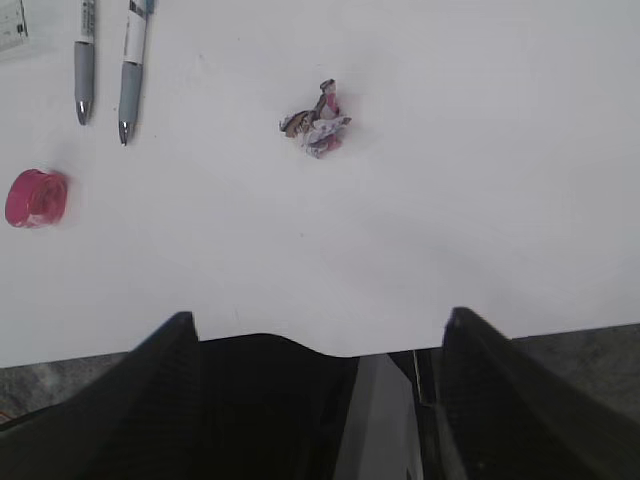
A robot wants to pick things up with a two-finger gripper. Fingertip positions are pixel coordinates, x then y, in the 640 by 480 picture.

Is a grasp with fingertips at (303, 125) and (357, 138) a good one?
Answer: Yes

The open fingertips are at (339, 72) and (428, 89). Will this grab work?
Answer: No

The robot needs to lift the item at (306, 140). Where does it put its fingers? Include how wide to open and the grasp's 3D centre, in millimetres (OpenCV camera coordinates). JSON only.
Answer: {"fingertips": [[300, 113], [364, 136]], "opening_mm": 43, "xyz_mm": [6, -59, 302]}

